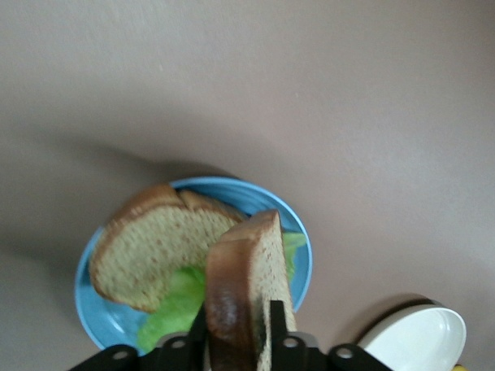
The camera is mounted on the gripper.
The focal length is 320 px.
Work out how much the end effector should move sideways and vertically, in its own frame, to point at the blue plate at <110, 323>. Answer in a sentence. To center the blue plate at <110, 323> on the tool axis, the gripper moves 119 mm to the left and 52 mm down.
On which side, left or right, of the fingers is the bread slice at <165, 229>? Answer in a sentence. It's left for the bread slice at <165, 229>.
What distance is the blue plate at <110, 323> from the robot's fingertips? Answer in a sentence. The gap is 162 mm.
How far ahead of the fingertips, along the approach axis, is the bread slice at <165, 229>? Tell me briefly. Looks like 59 mm.
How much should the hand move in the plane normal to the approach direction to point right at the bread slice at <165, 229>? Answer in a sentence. Move the gripper 58 mm to the left and 36 mm up.
